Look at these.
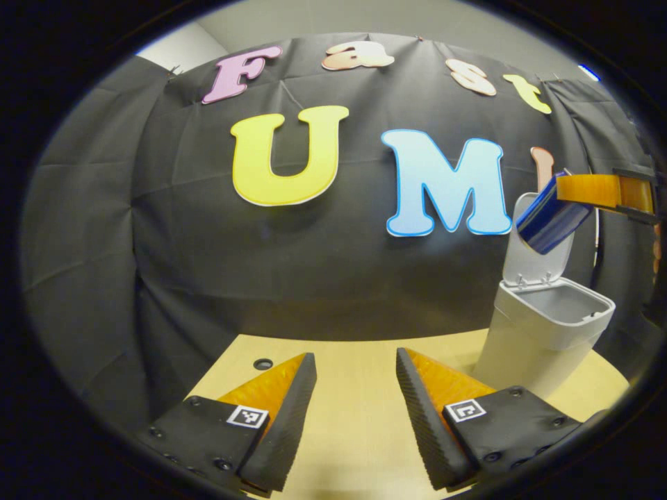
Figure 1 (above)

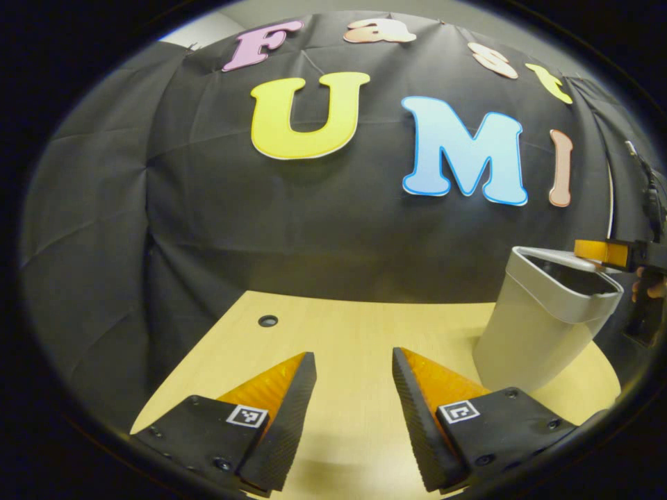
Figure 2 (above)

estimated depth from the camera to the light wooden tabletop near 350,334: 20 inches
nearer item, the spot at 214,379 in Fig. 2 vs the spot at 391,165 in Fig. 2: the spot at 214,379 in Fig. 2
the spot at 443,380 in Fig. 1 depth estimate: 3 inches
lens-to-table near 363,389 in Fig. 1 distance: 16 inches
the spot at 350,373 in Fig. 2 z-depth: 15 inches
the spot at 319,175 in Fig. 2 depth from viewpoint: 19 inches
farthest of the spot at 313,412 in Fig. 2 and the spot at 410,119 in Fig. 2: the spot at 410,119 in Fig. 2
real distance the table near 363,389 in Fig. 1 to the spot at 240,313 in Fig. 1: 16 inches
